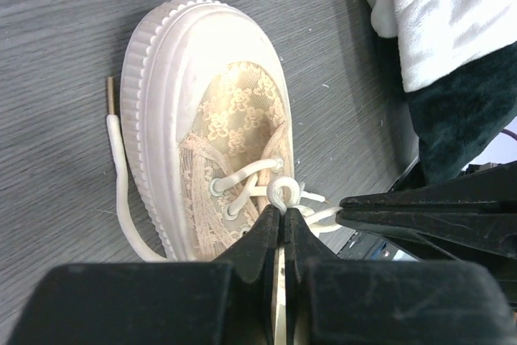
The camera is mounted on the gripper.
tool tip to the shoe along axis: 35 millimeters
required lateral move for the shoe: left
